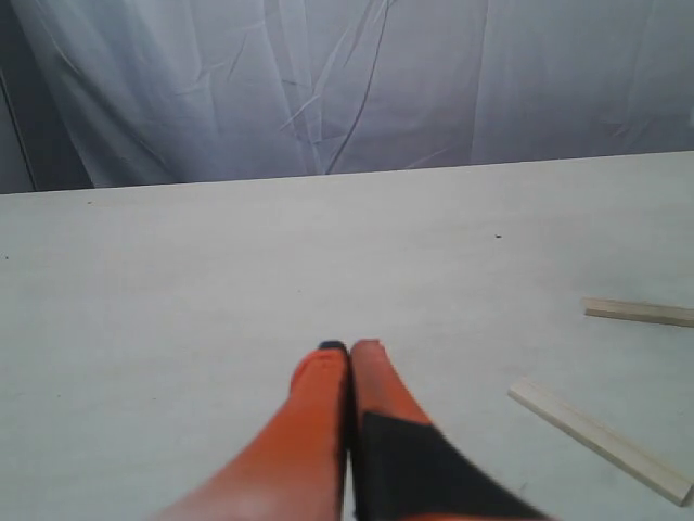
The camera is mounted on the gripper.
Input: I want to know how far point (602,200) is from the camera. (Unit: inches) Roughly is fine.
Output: ~25 in.
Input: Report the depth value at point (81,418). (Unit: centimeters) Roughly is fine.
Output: ~35 cm.
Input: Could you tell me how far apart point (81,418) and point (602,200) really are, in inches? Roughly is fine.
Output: ~23 in.
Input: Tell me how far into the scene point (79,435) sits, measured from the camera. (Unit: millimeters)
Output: ~334 mm.
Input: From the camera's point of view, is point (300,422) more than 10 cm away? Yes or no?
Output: No.
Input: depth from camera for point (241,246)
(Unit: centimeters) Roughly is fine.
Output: ~53 cm.
